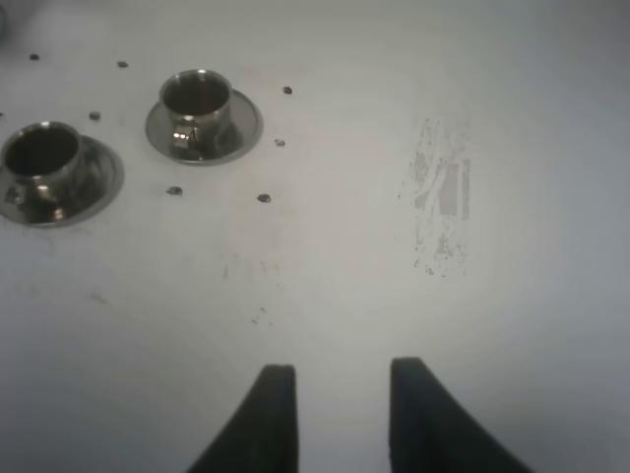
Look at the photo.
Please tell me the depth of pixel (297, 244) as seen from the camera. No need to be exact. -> 43 centimeters
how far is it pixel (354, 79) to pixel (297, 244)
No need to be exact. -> 19 centimeters
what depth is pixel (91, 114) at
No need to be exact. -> 51 centimeters
